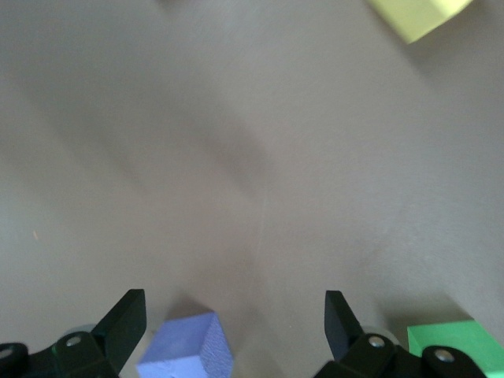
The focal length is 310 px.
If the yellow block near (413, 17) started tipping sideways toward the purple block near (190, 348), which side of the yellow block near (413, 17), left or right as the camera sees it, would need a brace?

Left.

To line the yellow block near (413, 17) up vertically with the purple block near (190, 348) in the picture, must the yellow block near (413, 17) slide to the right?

No.

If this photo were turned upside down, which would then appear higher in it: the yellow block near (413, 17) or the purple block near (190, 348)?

The purple block.

